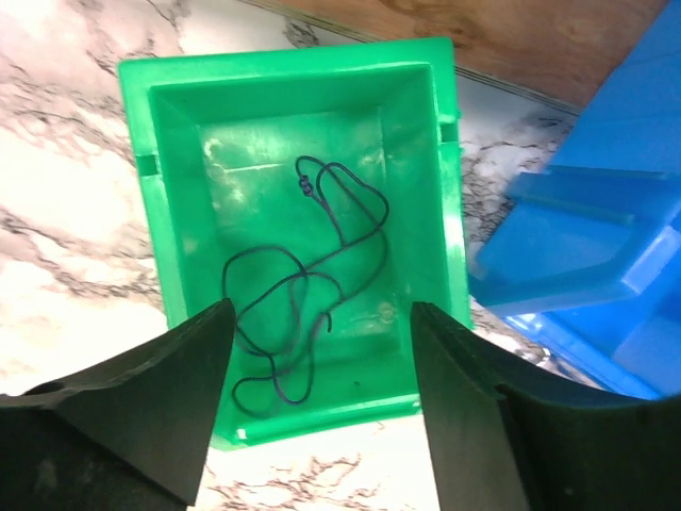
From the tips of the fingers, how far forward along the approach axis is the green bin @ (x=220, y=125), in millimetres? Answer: 109 millimetres.
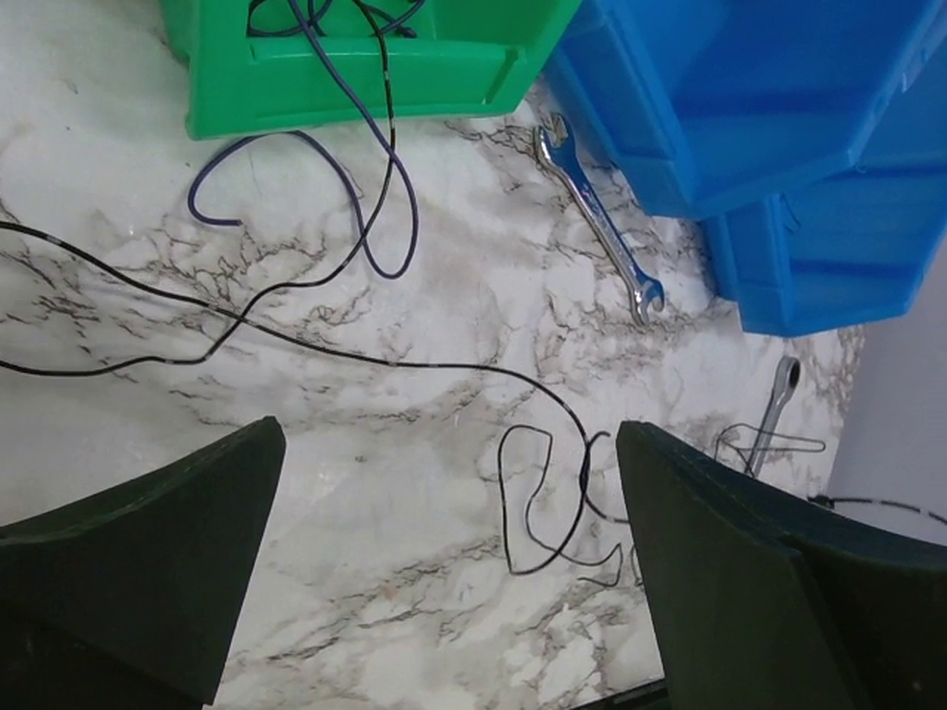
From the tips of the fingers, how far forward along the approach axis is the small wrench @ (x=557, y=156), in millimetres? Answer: 176 millimetres.
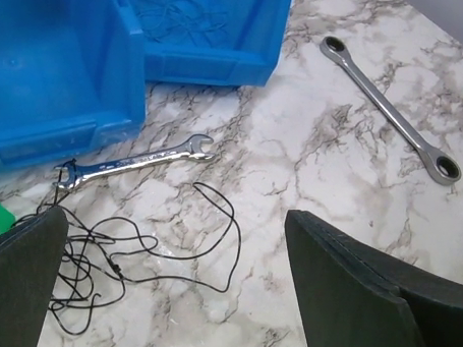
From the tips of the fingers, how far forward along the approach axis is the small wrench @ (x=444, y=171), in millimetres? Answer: 210 millimetres.
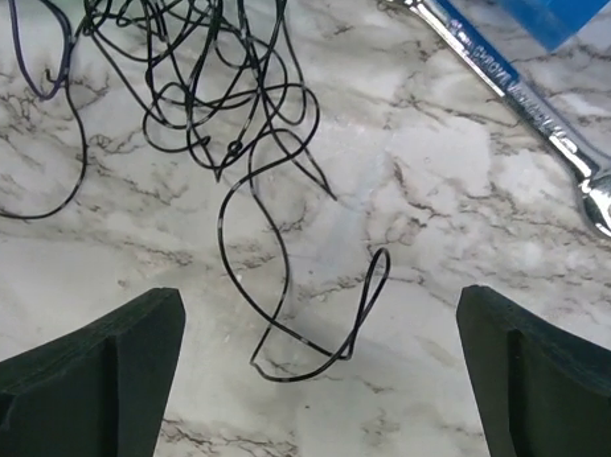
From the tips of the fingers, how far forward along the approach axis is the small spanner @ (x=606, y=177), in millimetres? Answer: 65 millimetres.
